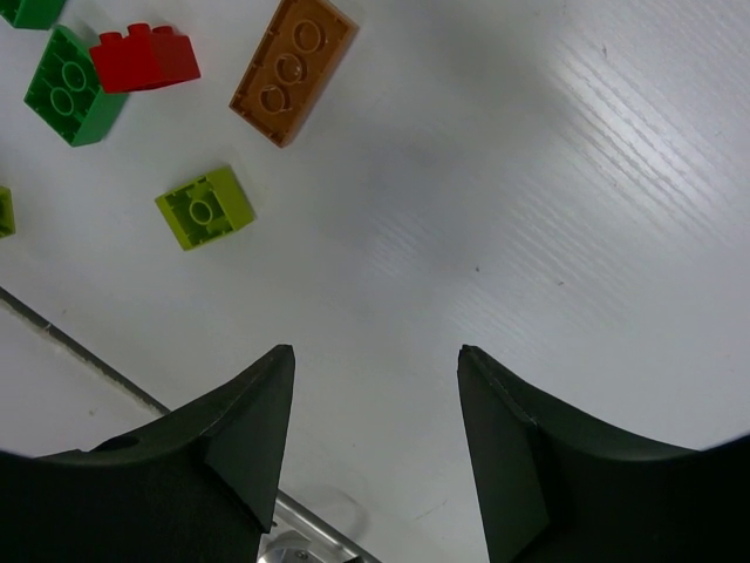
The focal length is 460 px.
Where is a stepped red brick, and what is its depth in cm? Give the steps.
Position in the image: (149, 59)
Edges: (97, 69), (191, 44)
Size in the image = sqrt((191 - 97)^2 + (69 - 44)^2) = 97 px
Real size ≈ 4.3 cm
Depth = focal length * real size / size in the image = 460 * 4.3 / 97 = 20.4 cm
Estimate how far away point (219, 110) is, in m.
0.232
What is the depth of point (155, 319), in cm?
30.5
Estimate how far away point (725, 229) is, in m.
0.201
